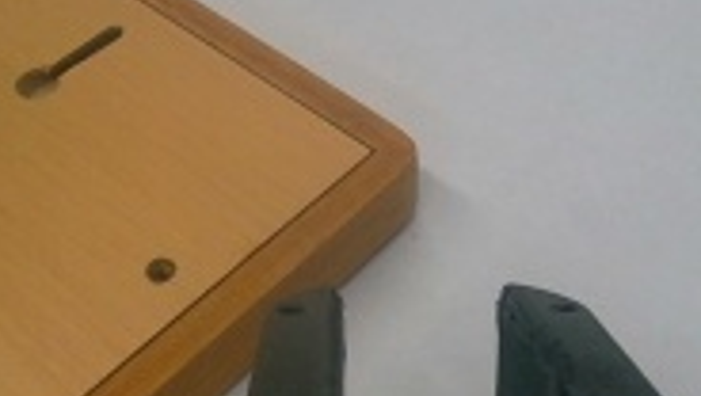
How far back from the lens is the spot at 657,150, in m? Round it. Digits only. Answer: 0.21
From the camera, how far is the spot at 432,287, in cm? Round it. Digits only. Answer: 18
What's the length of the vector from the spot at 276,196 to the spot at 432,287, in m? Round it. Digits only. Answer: 0.04
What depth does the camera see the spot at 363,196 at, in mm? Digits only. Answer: 175
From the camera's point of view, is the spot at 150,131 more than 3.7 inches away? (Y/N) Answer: Y
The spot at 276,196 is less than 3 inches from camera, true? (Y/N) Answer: N
